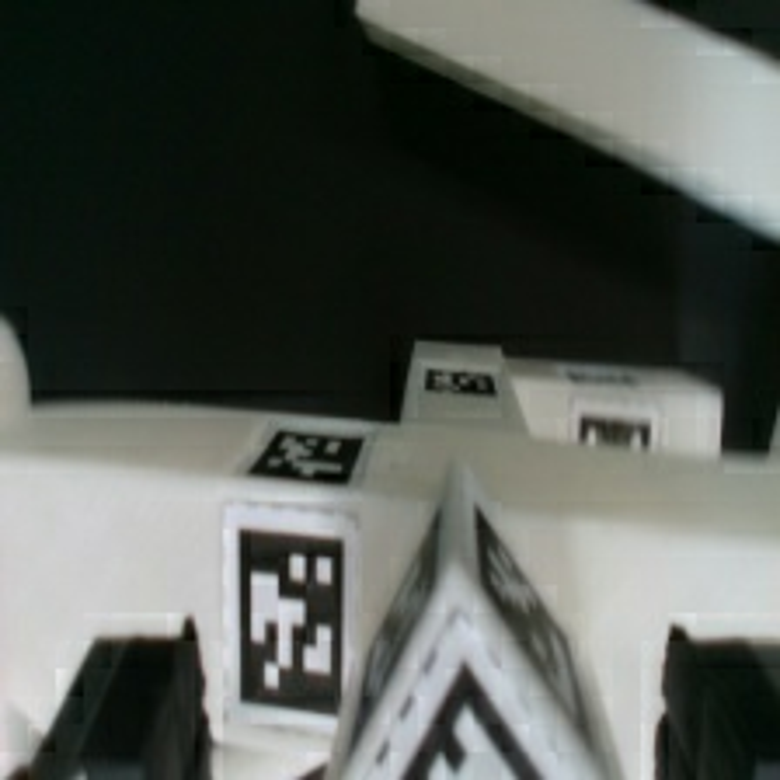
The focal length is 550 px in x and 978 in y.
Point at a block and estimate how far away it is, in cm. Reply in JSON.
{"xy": [290, 593], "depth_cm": 10.2}
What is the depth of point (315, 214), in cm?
19.4
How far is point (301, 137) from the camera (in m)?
0.19
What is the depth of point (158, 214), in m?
0.20
